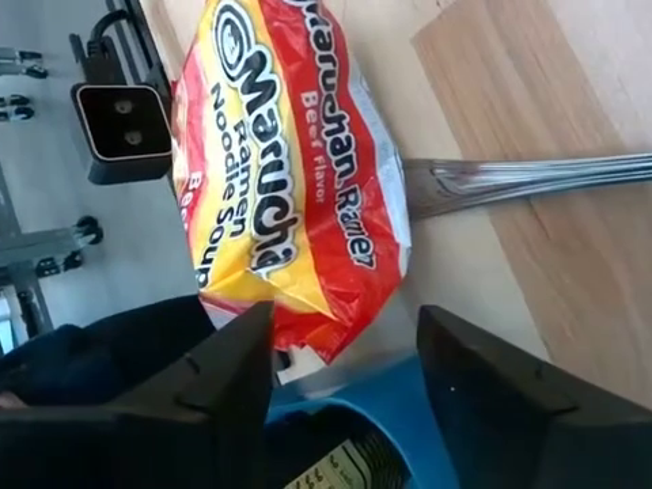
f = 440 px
i need the depth for pixel (256, 218) -> roughly 0.13 meters
Estimate the true distance between pixel (184, 257) and pixel (88, 280). -> roughly 1.41 meters
Need depth of pixel (386, 59) from the camera. -> roughly 0.15 meters
Which is the more distant of pixel (94, 193) and pixel (184, 257)? -> pixel (94, 193)
Can you tell if pixel (311, 128) is more than 0.2 meters away from the camera? True or false? -> false
How far is pixel (88, 280) from me, looking through this camera? -> roughly 2.98 meters
I'd like the distance from the camera to pixel (169, 200). -> roughly 1.97 meters
Measure how far pixel (311, 128) and pixel (94, 193) are from each other. -> roughly 2.84 meters
